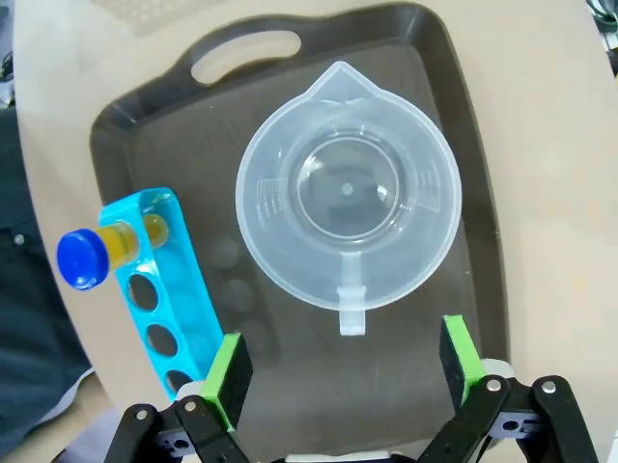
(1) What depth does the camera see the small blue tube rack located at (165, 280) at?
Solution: 9.0 in or so.
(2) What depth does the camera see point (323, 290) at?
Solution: 6.4 in or so.
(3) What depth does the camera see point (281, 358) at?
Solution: 11.3 in or so.
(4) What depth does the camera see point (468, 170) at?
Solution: 9.0 in or so.
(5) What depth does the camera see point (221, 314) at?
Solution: 11.2 in or so.
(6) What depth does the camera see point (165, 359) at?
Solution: 9.2 in or so.
